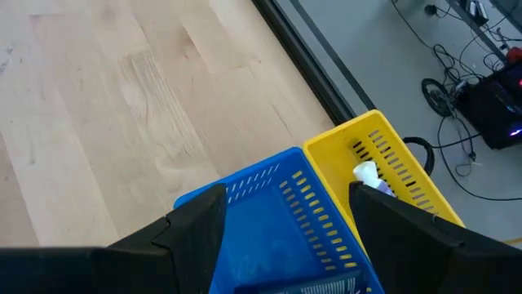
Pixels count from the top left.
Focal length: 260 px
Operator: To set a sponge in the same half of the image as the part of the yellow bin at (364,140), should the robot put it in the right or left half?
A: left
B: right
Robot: B: right
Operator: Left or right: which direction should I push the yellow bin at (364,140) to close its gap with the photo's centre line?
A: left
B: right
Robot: A: left
